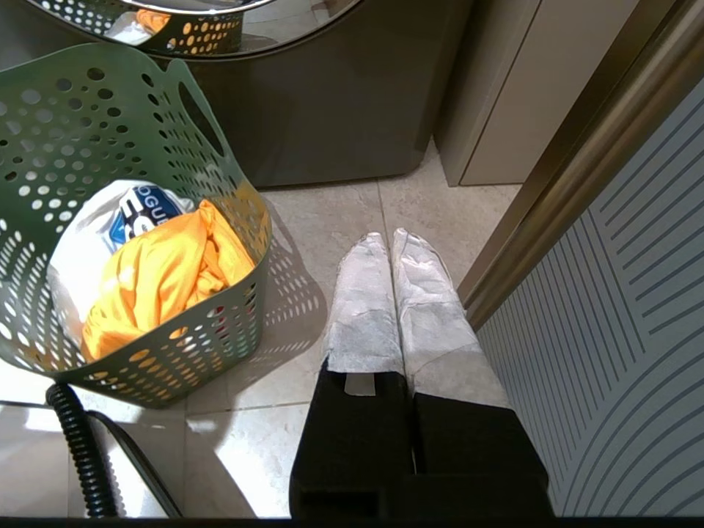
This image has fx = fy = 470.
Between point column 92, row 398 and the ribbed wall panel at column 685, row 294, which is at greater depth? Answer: Point column 92, row 398
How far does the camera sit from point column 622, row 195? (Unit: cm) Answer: 34.4 cm
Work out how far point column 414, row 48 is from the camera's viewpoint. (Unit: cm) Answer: 64.6 cm
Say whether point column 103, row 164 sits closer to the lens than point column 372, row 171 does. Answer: Yep
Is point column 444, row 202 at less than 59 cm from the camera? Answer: Nope
